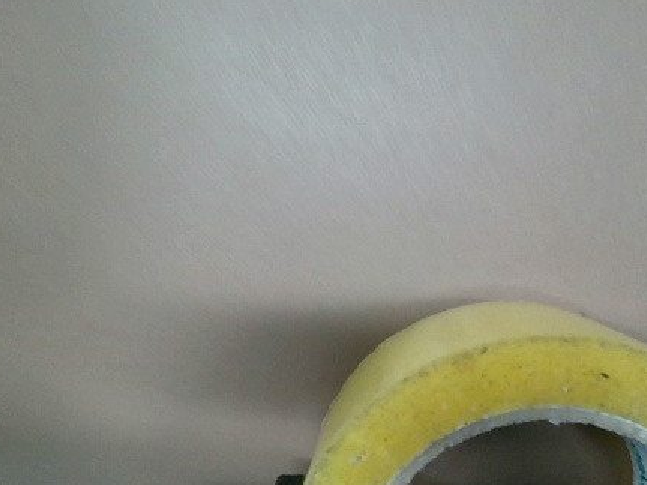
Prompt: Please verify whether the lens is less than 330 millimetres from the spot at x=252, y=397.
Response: yep

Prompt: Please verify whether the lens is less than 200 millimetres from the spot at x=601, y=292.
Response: yep

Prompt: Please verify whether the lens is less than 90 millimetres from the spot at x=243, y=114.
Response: nope

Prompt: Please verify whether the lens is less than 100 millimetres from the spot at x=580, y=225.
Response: nope

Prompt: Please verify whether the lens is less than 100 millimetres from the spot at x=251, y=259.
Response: nope

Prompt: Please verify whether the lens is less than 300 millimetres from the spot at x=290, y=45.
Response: yep

